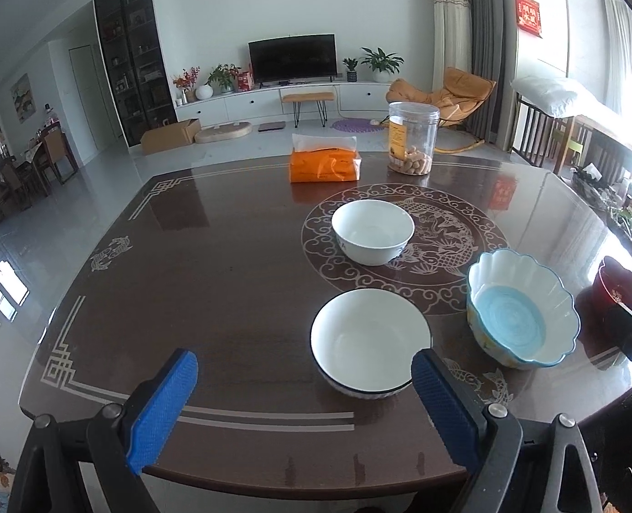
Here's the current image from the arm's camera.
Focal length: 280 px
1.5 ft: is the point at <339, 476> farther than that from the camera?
no
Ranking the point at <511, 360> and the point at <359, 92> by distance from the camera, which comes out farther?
The point at <359, 92> is the more distant one.
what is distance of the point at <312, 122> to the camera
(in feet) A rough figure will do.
The point at <312, 122> sits about 9 ft away.
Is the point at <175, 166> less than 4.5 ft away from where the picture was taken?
no
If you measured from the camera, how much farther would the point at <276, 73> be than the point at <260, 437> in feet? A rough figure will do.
Roughly 7 ft farther from the camera.
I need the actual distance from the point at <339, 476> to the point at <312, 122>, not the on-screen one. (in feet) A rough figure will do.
It comes to 9 ft.
